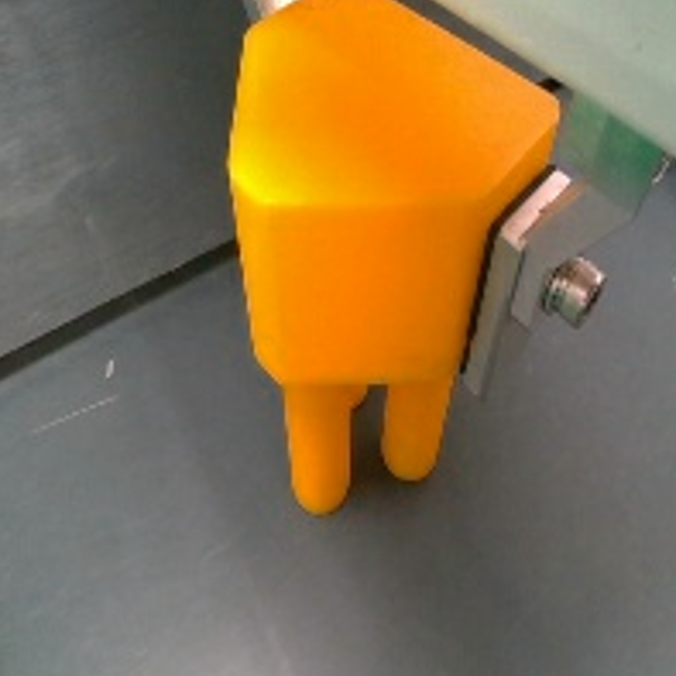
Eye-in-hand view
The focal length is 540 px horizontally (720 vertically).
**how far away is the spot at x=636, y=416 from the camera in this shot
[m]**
~0.190 m

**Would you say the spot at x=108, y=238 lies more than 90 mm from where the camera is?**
yes

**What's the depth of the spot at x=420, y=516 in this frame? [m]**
~0.173 m

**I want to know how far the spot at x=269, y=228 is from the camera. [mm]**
~98 mm

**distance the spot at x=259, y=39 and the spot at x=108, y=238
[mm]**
~117 mm

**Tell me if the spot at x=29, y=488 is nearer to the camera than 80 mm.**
no

